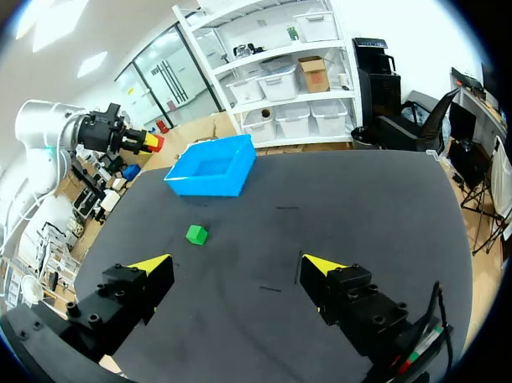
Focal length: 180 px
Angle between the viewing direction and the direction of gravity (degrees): 47°
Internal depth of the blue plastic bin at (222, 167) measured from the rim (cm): 6.9 centimeters
